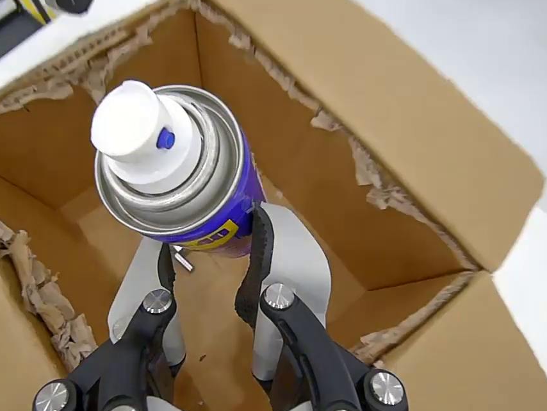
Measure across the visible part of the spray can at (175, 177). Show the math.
True size ≈ 4.8 cm
Edge pixels: (165, 241), (190, 86)
Size in pixels = √((190 - 165)² + (241 - 86)²) = 157 px
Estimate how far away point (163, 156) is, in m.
0.077
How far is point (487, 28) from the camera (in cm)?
136.5
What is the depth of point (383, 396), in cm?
6.9
